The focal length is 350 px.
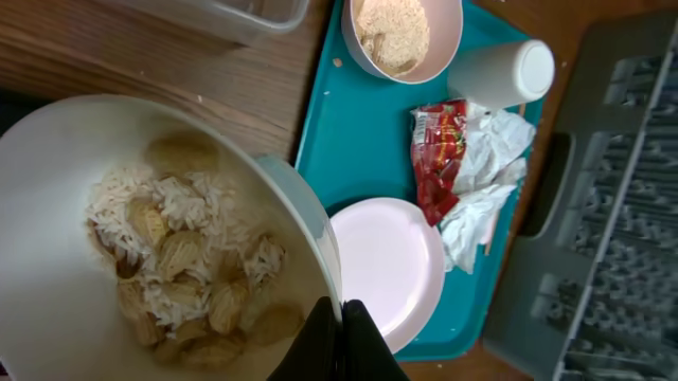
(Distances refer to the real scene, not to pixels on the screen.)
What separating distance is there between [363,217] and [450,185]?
0.101m

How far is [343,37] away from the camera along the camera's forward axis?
32.3 centimetres

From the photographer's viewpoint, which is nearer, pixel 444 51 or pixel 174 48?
pixel 174 48

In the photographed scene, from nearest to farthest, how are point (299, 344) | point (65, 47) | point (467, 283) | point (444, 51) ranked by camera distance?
1. point (299, 344)
2. point (65, 47)
3. point (444, 51)
4. point (467, 283)

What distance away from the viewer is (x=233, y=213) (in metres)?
0.127

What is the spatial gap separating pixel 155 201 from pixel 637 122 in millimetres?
506

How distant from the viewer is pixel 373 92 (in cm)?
35.1

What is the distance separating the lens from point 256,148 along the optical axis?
1.032 feet

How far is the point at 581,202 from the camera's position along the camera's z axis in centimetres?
42.6

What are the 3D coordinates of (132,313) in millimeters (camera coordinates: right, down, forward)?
(-79, 47, 130)

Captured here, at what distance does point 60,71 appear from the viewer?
0.811 ft

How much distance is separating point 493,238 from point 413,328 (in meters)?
0.160

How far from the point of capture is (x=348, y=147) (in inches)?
13.75

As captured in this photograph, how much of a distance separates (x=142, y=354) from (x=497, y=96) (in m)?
0.357

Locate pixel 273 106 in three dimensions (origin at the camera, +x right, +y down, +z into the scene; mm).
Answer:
(-60, -78, 315)

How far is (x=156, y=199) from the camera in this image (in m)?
0.128

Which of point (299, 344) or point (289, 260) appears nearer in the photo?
point (299, 344)
